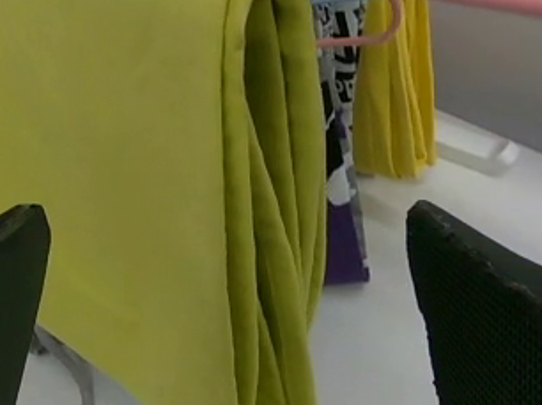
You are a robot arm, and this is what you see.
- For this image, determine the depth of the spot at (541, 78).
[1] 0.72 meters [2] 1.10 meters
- 1
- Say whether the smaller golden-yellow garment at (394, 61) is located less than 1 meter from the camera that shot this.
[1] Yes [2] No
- 1
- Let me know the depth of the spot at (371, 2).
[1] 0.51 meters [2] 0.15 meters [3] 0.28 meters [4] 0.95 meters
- 1
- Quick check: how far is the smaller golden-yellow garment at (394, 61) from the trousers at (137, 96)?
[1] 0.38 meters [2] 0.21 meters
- 1
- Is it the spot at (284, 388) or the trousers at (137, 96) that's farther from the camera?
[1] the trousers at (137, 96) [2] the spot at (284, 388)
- 2
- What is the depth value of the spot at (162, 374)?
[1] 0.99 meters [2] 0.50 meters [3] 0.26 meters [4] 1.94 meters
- 3
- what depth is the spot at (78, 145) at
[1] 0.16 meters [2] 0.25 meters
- 2
